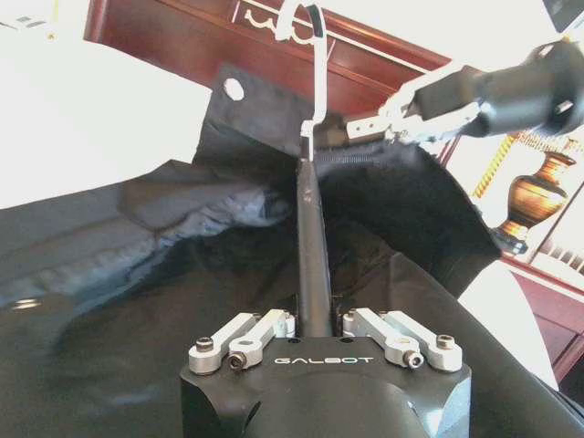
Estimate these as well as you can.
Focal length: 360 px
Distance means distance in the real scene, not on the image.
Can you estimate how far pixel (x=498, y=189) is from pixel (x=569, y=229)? 0.36 meters
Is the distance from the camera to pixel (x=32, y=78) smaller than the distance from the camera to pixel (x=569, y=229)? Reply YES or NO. YES
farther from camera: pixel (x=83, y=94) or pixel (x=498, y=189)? pixel (x=498, y=189)
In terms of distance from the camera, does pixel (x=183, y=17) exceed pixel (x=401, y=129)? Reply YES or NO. YES
